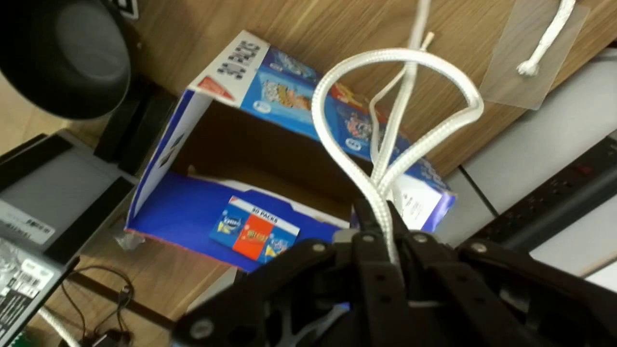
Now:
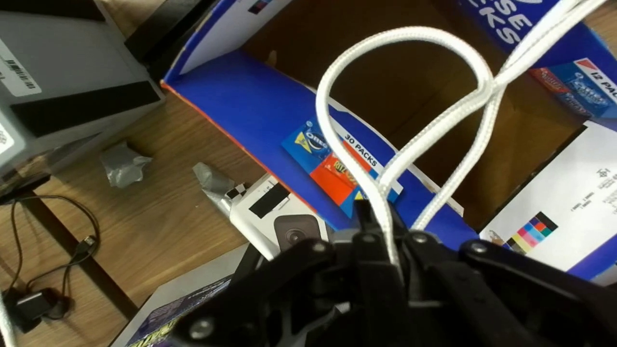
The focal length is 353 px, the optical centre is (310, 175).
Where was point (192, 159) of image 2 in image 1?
hidden
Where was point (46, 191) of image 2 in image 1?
[80, 265]
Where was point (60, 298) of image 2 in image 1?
[121, 333]
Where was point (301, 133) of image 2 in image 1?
[220, 222]
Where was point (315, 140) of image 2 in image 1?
[231, 223]
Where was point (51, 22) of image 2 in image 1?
[41, 173]
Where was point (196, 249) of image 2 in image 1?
[204, 273]
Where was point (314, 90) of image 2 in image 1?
[224, 183]
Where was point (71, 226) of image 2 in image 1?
[108, 284]
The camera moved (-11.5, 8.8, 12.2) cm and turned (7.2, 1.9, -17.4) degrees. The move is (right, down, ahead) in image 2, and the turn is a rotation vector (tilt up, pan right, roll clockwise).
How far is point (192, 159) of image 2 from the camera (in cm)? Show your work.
Match in image 1: hidden, so can't triangulate
Estimated depth ~ 47.2 cm
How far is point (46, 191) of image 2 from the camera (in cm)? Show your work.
Match in image 1: (80, 265)
Lens distortion: small
Corrected for the turn = (80, 265) rotated by (-7.2, -1.9, 17.4) degrees = (32, 236)
Shift in y = 236 - 191 = 45 px
Pixels from centre = 236 - 175 = 61 px
Depth = (focal length * move down - pixels from centre * move ahead) / shift = (353 * 8.8 - 61 * 12.2) / 45 = (3106.4 - 744.2) / 45 = 2362.2 / 45 = 52.5 cm
